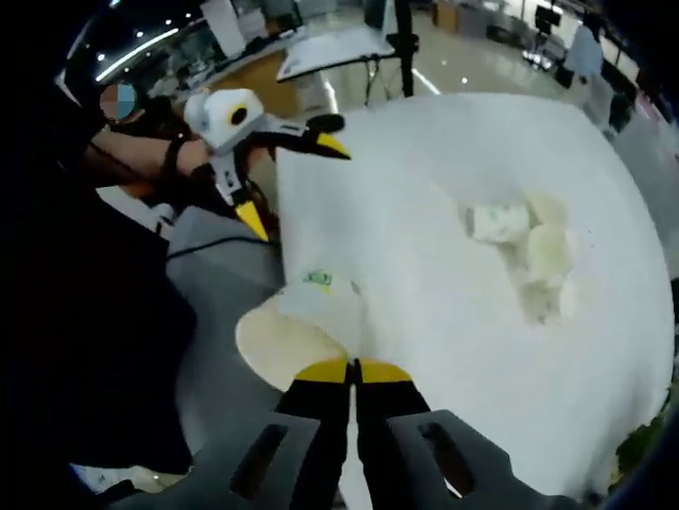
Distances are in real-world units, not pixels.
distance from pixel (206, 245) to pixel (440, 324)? 13 inches.
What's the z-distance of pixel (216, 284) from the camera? 10 inches.
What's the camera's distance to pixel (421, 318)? 11 inches.
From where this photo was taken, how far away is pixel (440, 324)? 11 inches.
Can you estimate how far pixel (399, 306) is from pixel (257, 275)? 9 inches.
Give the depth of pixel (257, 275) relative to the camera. 13 inches.
